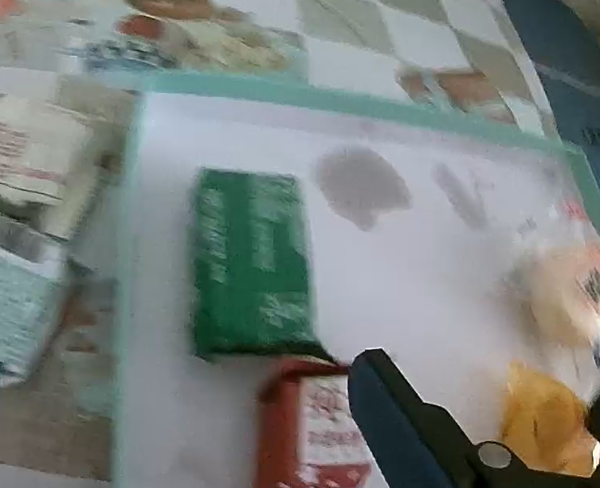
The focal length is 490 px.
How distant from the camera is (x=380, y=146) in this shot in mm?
262

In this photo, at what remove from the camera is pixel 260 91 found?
0.218m

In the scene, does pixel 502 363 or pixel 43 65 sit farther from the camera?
pixel 502 363

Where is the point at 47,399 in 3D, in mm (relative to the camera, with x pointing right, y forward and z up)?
(-91, 158, -60)

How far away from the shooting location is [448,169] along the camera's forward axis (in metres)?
0.277

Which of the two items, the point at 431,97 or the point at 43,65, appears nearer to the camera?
the point at 43,65

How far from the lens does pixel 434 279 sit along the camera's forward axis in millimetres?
242

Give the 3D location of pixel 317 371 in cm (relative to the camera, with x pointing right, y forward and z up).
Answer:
(0.8, 17.3, -4.5)

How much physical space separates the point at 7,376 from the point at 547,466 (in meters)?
0.224

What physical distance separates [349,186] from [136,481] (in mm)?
165

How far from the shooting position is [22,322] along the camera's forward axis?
0.143 meters

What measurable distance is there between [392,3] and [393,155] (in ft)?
0.488

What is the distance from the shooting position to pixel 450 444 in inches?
3.20

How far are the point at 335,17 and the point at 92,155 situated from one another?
0.196 metres

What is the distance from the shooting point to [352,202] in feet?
0.789

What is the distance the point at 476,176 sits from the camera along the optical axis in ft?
0.931

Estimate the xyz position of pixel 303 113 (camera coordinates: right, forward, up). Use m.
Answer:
(0.003, 0.236, 0.064)

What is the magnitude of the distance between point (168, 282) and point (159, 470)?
0.075 metres

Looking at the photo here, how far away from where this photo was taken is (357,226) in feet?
0.775

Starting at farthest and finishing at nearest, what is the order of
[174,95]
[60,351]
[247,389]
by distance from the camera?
[174,95]
[247,389]
[60,351]

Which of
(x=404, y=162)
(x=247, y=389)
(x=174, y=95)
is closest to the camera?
(x=247, y=389)

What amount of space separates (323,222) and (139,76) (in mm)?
117

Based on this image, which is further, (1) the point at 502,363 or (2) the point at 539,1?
(2) the point at 539,1
